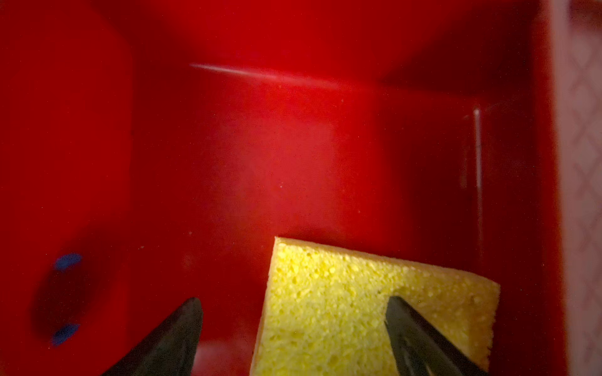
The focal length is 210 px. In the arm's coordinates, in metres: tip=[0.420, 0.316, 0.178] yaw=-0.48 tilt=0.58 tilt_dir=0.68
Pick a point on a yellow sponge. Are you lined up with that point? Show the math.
Yellow sponge: at (331, 286)
Where the gripper would land: (296, 306)
Error right in the image ≈ 0.016 m
Error up in the image ≈ 0.008 m
Image right, in the arm's axes = (cos(yaw), sin(yaw)) = (cos(-0.48), sin(-0.48)) = (0.887, -0.462)
Image up, in the arm's axes = (-sin(yaw), cos(yaw)) = (0.462, 0.887)
Move = error right × image right + error up × image up = 0.016 × (0.887, -0.462) + 0.008 × (0.462, 0.887) = (0.018, 0.000) m
Goal = tip + move = (0.420, 0.316) + (0.018, 0.000) = (0.438, 0.316) m
Distance to move = √(0.018² + 0.000²) = 0.018 m
Lined up (within 0.02 m)? 0.018 < 0.02, so yes
